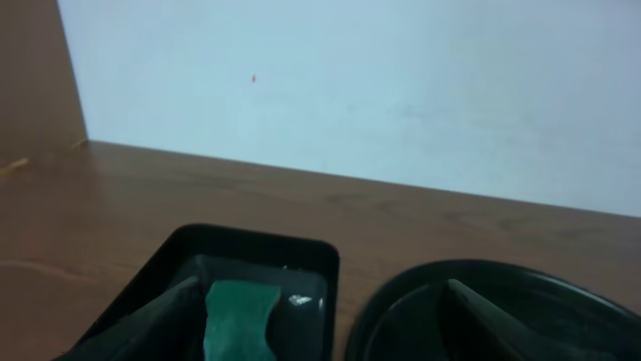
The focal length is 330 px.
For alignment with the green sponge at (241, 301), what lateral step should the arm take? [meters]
It's 0.07 m to the left.
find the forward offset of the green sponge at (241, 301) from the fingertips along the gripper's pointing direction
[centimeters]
Roughly 15 cm.
